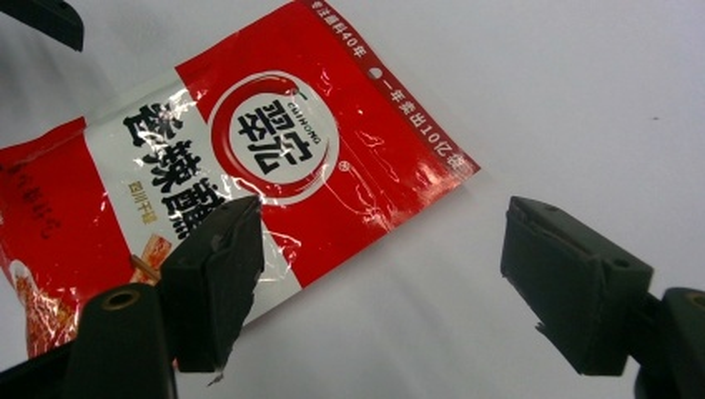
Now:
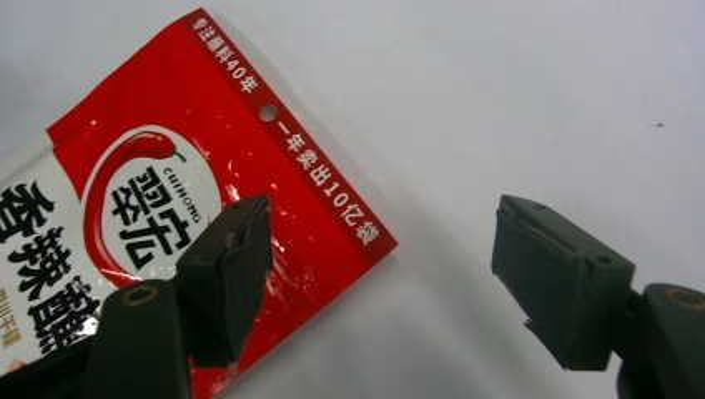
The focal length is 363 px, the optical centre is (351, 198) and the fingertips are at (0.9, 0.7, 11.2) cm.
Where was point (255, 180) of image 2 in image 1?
[365, 119]
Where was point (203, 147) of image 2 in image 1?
[321, 90]
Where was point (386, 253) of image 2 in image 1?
[471, 175]
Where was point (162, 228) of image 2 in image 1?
[286, 145]
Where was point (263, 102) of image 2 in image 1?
[371, 65]
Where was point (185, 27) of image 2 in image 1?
[304, 5]
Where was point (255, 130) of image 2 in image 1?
[364, 84]
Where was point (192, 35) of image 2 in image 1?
[311, 12]
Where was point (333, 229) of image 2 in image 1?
[428, 157]
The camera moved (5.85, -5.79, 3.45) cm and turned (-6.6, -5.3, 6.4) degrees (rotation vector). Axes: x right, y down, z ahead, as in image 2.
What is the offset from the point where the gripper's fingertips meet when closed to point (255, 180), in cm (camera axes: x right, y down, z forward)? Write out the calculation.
Match in image 1: (365, 119)
Lens distortion: small
Without the rotation = (365, 119) rotated by (6.6, 5.3, -6.4) degrees = (388, 70)
Parallax in x = 388 - 255 = 133 px
Pixels from centre = 388 - 351 = 37 px
Depth = (focal length * move right - pixels from centre * move ahead) / parallax = (363 * 5.85 - 37 * 3.45) / 133 = (2123.55 - 127.65) / 133 = 1995.9 / 133 = 15.0 cm
Right of the camera = (x - centre x) * depth / focal length = (255 - 351) * 15.0 / 363 = -4.0 cm
Down from the camera = (y - centre y) * depth / focal length = (180 - 198) * 15.0 / 363 = -0.7 cm
From the fingertips = (right, down, depth) - fingertips = (-4.0, -0.7, 15.0) - (0.9, 0.7, 11.2) = (-4.9, -1.4, 3.8) cm
Between the fingers? no
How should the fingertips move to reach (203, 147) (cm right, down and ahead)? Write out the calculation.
Match in image 1: (321, 90)
Lens distortion: small
Without the rotation = (321, 90) rotated by (6.6, 5.3, -6.4) degrees = (339, 46)
Parallax in x = 339 - 203 = 136 px
Pixels from centre = 339 - 351 = -12 px
Depth = (focal length * move right - pixels from centre * move ahead) / parallax = (363 * 5.85 - (-12) * 3.45) / 136 = (2123.55 - (-41.4)) / 136 = 2164.95 / 136 = 15.9 cm
Right of the camera = (x - centre x) * depth / focal length = (203 - 351) * 15.9 / 363 = -6.5 cm
Down from the camera = (y - centre y) * depth / focal length = (147 - 198) * 15.9 / 363 = -2.2 cm
From the fingertips = (right, down, depth) - fingertips = (-6.5, -2.2, 15.9) - (0.9, 0.7, 11.2) = (-7.4, -2.9, 4.7) cm
Between the fingers? no
